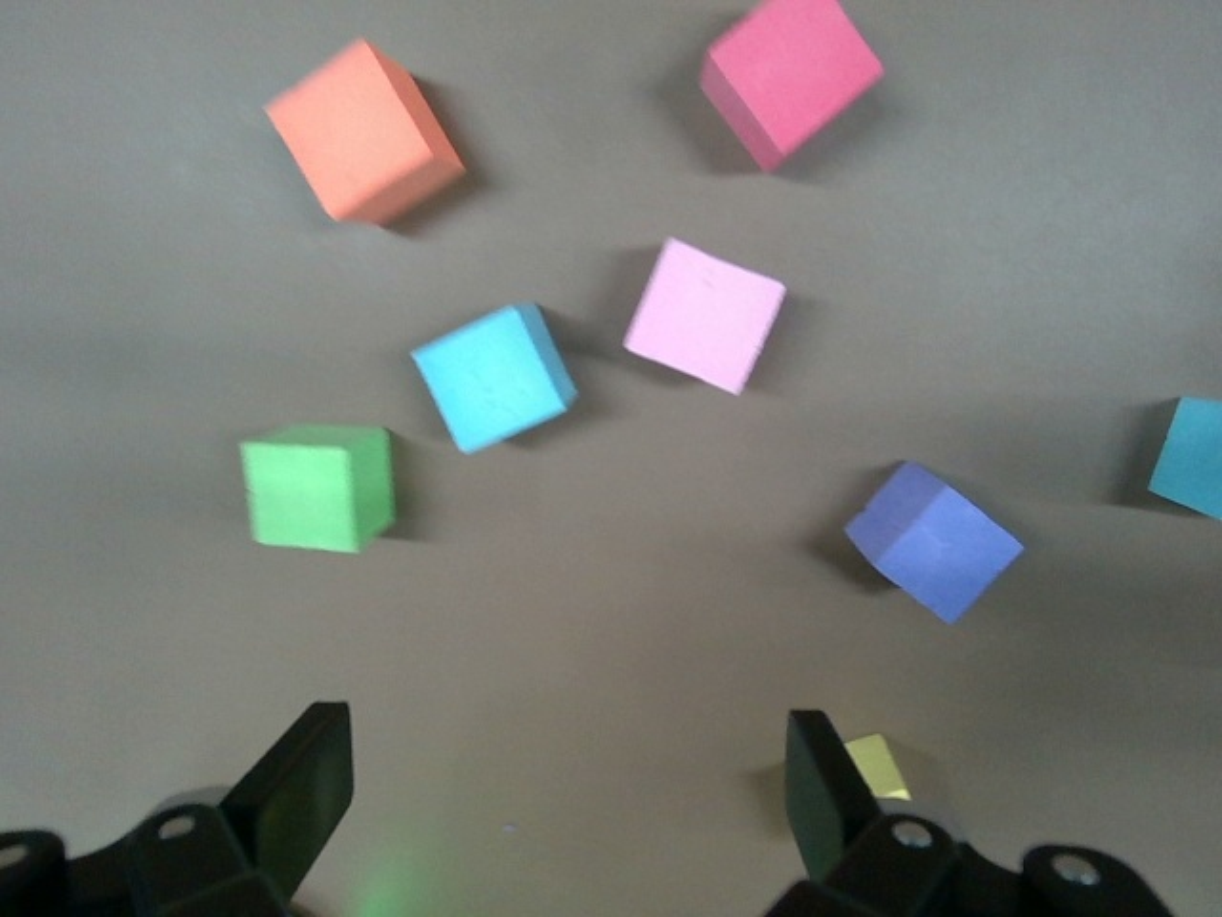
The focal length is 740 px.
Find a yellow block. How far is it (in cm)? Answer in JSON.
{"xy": [871, 755], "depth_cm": 48.1}
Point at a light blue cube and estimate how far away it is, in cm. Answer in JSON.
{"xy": [1186, 478], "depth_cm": 43.5}
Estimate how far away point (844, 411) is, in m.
0.443
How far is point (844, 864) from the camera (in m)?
0.098
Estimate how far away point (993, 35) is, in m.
0.389
